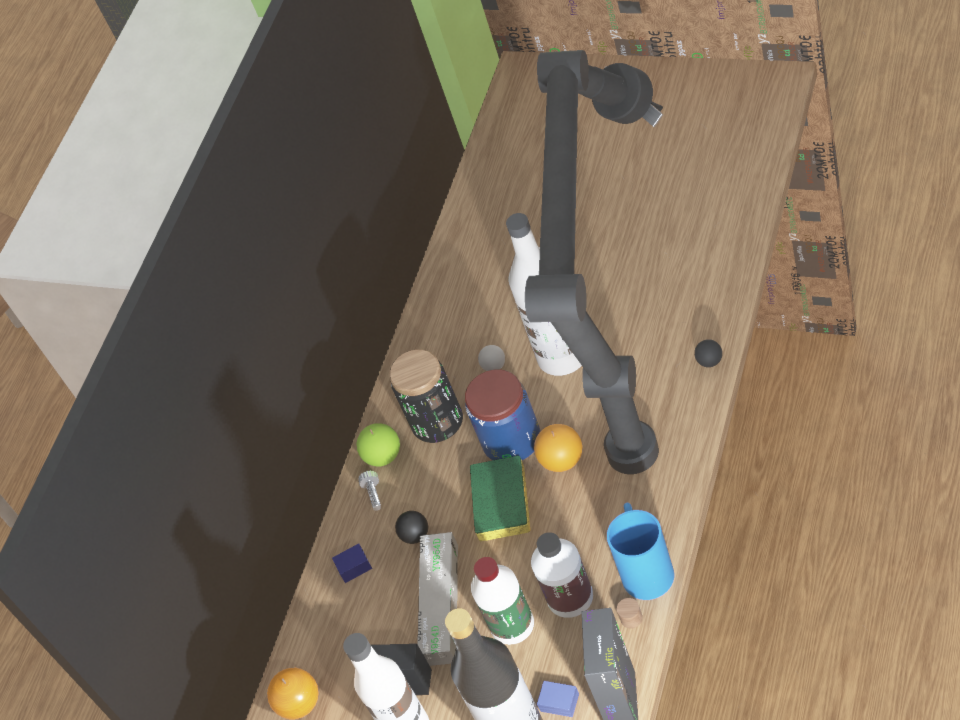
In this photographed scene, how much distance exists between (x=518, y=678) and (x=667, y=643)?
24.7 cm

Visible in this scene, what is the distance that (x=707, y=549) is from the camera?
10.440 ft

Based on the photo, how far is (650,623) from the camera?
2.295 metres

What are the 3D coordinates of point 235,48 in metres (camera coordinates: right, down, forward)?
(-0.456, -0.581, 3.299)

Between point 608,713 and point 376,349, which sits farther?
point 376,349

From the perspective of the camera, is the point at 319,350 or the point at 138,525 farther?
the point at 319,350

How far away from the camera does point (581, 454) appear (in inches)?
96.57

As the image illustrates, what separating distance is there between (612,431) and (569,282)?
42.8 cm

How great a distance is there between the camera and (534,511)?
2440 mm

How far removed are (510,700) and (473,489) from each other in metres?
0.409

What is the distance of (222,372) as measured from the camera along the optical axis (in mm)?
2512

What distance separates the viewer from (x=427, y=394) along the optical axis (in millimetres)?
2458

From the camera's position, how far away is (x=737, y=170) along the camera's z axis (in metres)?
2.721

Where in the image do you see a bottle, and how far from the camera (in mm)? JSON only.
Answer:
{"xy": [561, 576], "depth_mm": 2250}

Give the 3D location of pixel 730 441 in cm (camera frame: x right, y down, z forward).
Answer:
(46.9, 15.2, 330.7)

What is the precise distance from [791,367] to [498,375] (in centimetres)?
109.1

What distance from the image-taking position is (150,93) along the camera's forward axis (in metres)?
3.280

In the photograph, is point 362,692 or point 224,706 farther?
point 224,706
